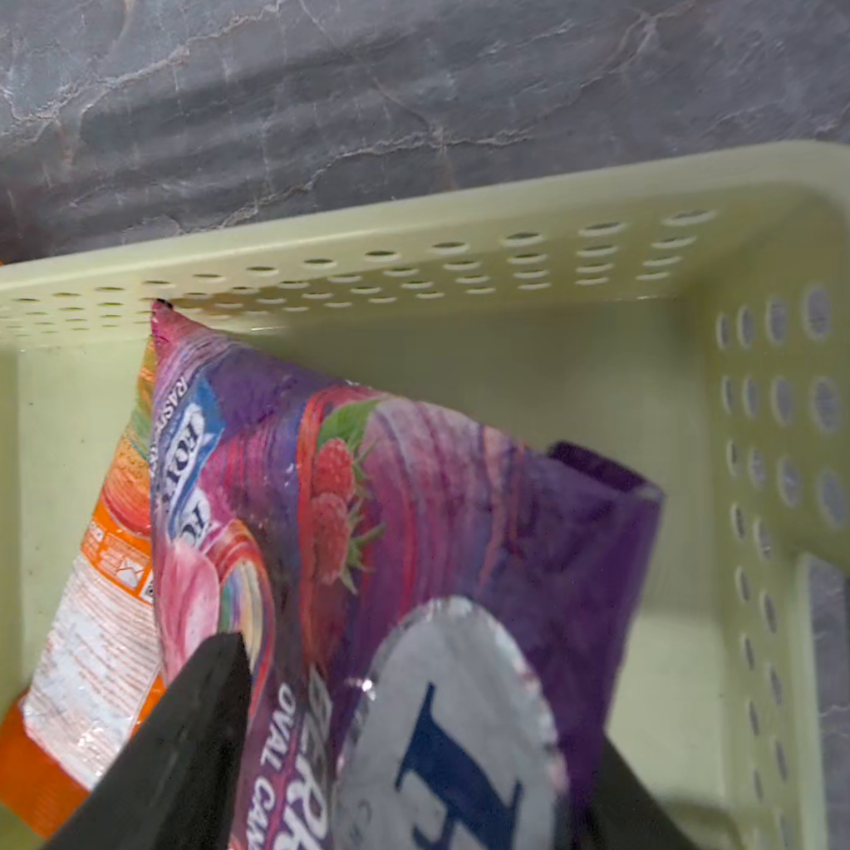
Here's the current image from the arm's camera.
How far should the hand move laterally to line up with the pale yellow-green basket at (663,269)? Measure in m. 0.072 m right, approximately.
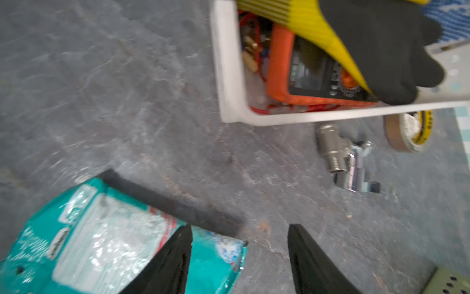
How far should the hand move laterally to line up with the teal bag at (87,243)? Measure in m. 0.106 m left, approximately.
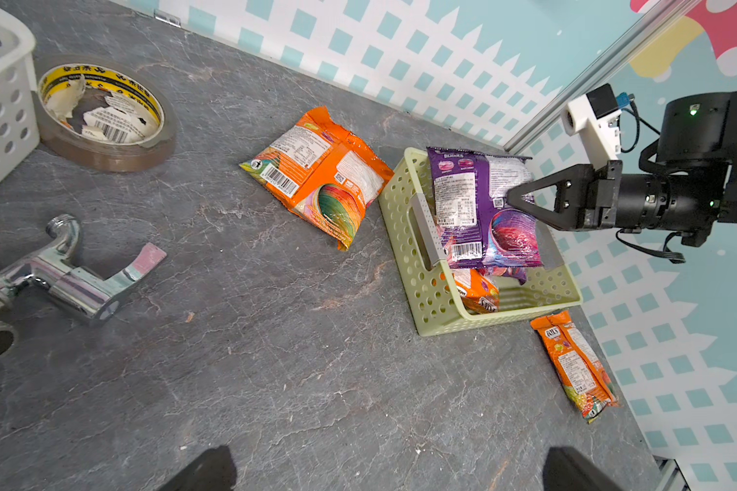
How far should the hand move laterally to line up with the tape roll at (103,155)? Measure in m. 0.220 m left, approximately.
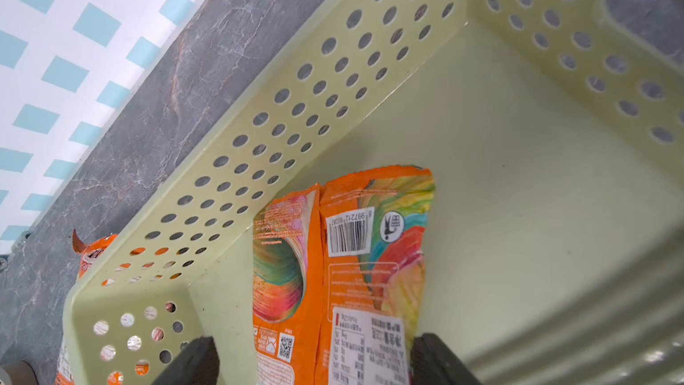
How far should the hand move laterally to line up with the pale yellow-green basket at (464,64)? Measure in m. 0.086 m right, approximately.
